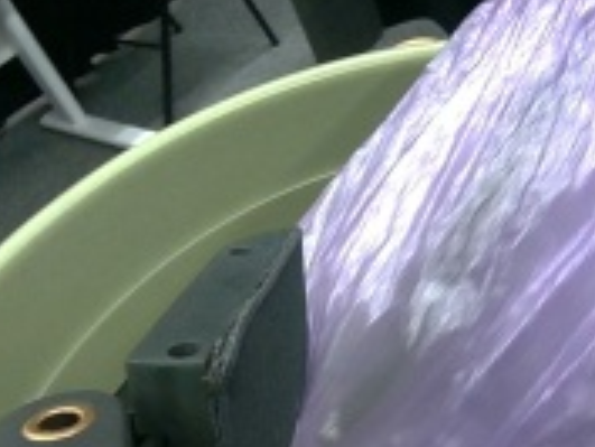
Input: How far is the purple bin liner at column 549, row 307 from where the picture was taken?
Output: 0.110 metres, roughly.
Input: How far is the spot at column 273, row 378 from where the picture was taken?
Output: 0.092 metres, roughly.
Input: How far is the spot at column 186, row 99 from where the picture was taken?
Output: 2.068 metres, roughly.
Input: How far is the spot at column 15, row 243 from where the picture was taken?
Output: 0.197 metres, roughly.
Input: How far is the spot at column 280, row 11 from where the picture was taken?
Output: 2.268 metres, roughly.
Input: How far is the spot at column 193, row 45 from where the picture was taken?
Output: 2.291 metres, roughly.
